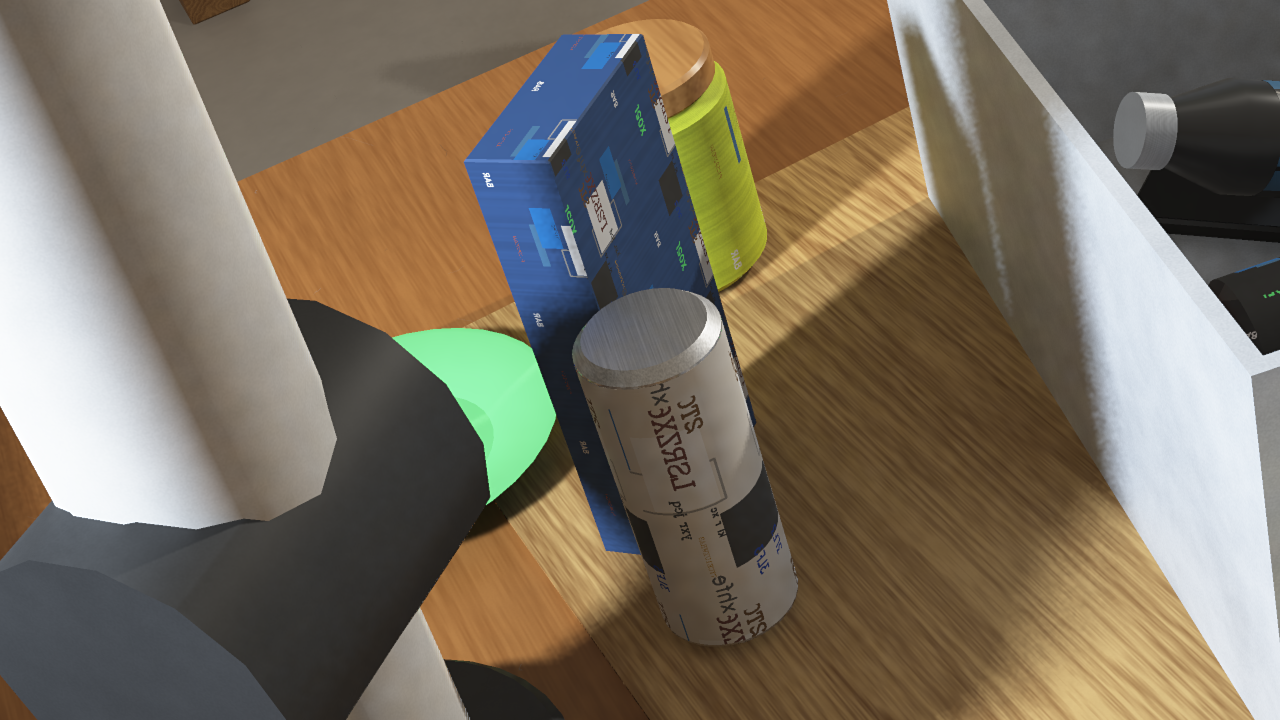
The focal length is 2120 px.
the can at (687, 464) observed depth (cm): 72.8
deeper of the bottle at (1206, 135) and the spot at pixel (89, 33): bottle at (1206, 135)
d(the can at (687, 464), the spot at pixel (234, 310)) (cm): 20.8
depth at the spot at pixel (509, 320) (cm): 99.0
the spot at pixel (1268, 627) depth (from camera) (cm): 64.2
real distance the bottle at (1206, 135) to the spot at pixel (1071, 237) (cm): 12.6
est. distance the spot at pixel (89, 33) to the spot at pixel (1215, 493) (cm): 36.0
